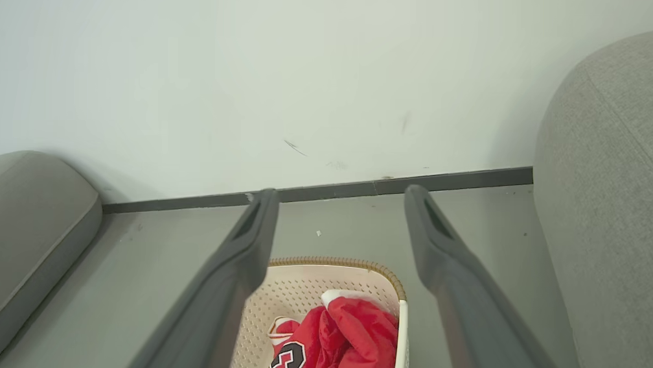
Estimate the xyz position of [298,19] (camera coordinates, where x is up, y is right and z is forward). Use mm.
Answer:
(257, -43, 499)

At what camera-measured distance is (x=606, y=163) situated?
0.819 feet

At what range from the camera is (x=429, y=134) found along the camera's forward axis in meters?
0.585

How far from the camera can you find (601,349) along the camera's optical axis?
25.5cm

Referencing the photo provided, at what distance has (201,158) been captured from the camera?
2.625 ft

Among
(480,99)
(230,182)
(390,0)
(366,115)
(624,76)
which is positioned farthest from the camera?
(230,182)

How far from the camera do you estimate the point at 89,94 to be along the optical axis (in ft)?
2.435

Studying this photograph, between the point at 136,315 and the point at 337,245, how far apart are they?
0.489 metres

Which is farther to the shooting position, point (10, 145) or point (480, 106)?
point (10, 145)

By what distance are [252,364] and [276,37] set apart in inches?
20.90

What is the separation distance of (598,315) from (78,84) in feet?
3.247

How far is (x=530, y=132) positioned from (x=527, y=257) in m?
0.206

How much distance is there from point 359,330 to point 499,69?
42.1 centimetres

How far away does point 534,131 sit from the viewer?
529 mm

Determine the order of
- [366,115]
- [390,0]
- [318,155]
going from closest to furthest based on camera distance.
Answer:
1. [390,0]
2. [366,115]
3. [318,155]

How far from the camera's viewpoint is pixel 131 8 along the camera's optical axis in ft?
1.828

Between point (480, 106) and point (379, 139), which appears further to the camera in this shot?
point (379, 139)

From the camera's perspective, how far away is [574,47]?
0.427 metres

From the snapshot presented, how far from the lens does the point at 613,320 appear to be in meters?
0.236

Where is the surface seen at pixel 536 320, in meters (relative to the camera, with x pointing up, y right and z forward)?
(-0.190, 0.293, 0.439)

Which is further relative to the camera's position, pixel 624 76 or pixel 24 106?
pixel 24 106

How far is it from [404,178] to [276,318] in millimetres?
371

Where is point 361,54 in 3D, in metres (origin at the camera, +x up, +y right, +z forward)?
(0.208, 0.058, 0.513)
